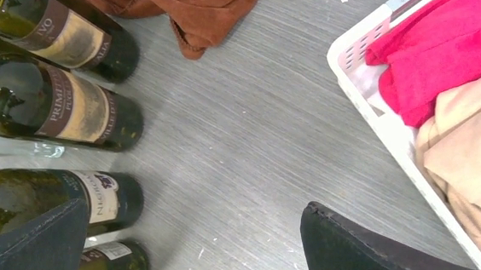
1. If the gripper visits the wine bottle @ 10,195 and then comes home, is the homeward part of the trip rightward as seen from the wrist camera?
yes
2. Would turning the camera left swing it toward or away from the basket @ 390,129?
away from
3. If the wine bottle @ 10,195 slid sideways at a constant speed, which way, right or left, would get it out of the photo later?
right
